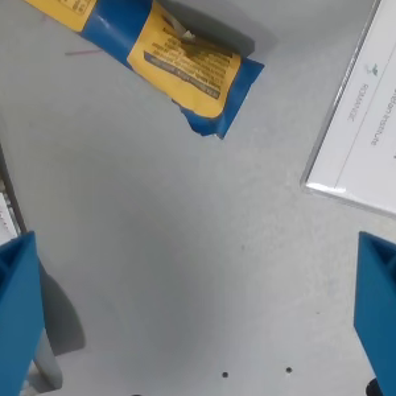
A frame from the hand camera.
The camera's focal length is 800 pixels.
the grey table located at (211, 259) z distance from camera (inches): 17
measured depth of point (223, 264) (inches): 17
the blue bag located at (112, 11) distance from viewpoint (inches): 13
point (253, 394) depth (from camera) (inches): 18
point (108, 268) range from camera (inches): 17
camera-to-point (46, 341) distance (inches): 17
